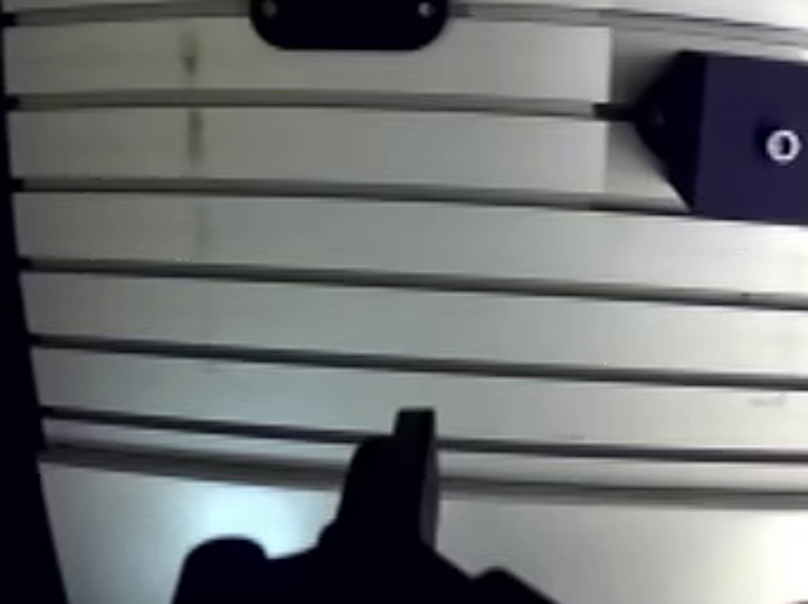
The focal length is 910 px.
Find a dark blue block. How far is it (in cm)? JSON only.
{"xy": [757, 136], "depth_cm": 40.4}
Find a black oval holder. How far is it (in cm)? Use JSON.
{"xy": [347, 8], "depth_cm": 44.3}
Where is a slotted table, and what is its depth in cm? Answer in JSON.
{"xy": [446, 318], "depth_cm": 51.4}
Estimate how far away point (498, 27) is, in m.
0.458
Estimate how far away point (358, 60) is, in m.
0.464
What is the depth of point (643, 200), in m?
0.494
